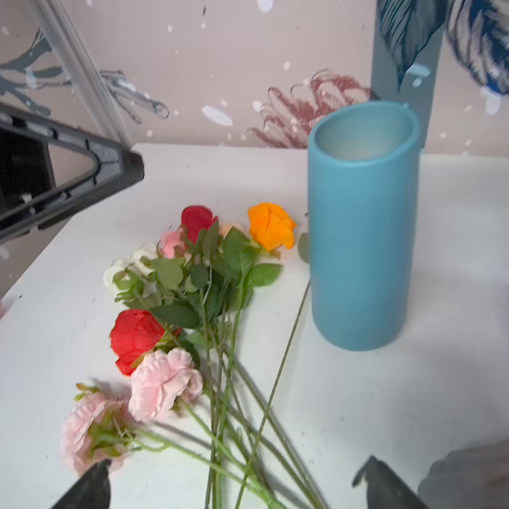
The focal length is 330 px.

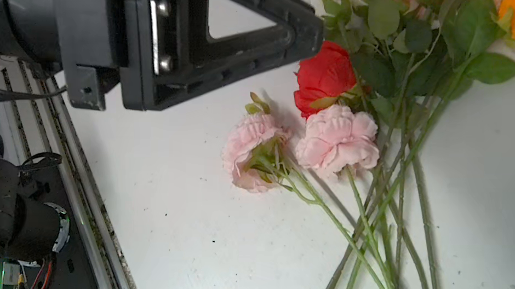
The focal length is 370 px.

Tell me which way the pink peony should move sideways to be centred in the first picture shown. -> Right.
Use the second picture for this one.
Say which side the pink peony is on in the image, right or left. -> Right.
